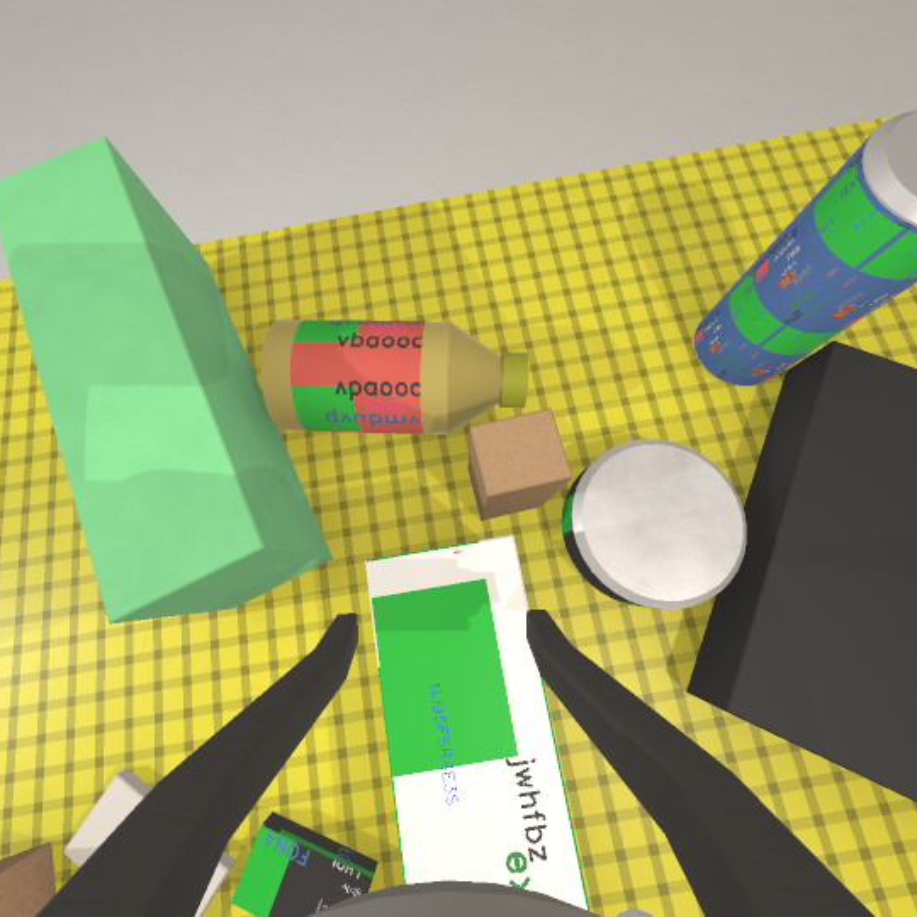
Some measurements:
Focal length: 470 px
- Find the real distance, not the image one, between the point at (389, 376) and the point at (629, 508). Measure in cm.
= 14
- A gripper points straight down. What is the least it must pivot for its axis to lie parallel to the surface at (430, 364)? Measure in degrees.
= 79
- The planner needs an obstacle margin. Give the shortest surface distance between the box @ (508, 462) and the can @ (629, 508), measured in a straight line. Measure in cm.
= 1
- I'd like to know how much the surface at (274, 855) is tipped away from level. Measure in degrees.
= 0
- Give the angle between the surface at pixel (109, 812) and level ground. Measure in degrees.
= 0
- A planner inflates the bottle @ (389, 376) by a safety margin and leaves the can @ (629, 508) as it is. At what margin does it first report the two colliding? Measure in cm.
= 5
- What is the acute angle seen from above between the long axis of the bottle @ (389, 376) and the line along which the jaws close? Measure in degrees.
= 4
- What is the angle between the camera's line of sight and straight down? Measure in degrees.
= 15
